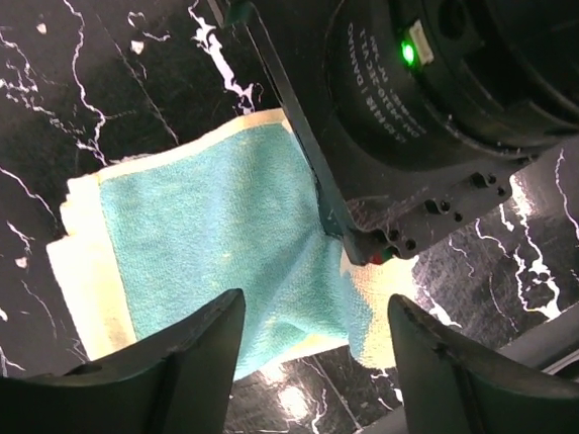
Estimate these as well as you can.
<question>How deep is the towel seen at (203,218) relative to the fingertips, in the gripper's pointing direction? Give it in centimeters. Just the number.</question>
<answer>6.5</answer>
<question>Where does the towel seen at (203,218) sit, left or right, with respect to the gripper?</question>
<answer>left</answer>
